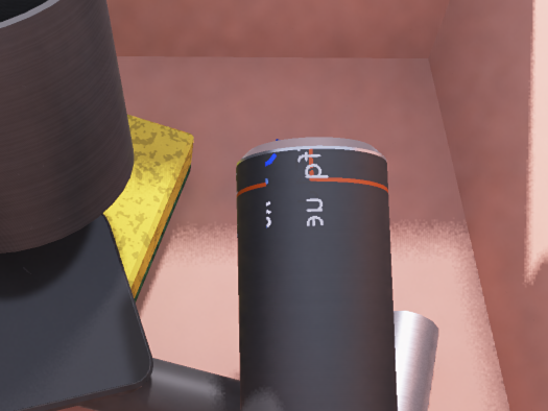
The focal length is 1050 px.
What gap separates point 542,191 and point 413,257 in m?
0.084

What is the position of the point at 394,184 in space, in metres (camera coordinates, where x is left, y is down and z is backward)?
(-0.055, -0.010, -0.484)

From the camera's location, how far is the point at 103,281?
0.390 metres

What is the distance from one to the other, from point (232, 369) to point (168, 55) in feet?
0.552

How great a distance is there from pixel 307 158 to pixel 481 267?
5.78 inches

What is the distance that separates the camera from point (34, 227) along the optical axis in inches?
13.83

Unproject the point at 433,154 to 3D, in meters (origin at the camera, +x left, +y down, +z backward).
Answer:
(-0.076, -0.024, -0.497)

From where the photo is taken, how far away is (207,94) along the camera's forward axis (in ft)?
1.640

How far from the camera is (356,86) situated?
51.5 centimetres

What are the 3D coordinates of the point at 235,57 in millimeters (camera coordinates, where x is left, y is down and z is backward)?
(19, -73, -515)

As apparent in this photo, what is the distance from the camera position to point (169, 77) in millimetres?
503

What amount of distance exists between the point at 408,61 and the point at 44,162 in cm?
24.5

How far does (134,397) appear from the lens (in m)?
0.386

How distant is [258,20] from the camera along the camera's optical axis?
0.495 m

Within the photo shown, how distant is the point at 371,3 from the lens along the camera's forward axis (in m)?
0.493

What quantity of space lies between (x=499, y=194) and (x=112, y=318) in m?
0.169

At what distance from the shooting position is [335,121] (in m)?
0.501

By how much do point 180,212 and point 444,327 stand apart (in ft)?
0.410
